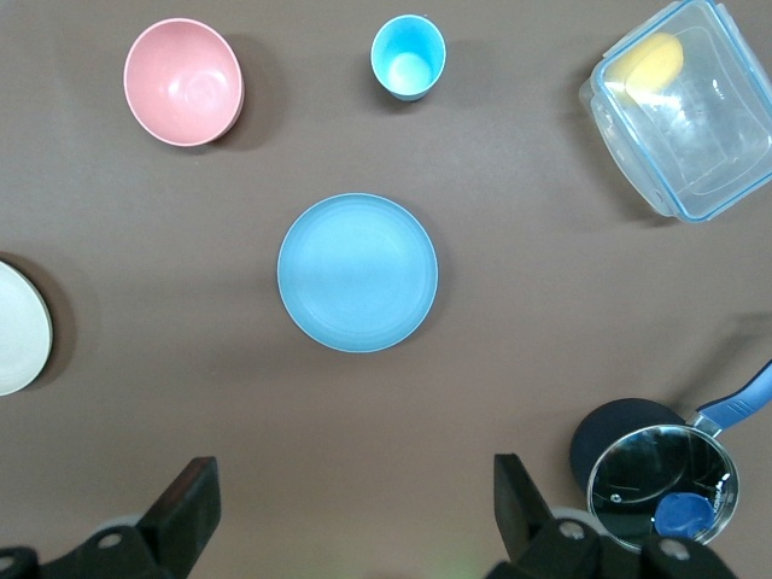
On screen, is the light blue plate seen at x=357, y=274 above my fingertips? yes
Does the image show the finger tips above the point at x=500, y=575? yes
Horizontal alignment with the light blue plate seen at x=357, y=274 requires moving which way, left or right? left
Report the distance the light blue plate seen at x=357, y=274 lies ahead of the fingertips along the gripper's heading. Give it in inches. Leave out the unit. 17.3
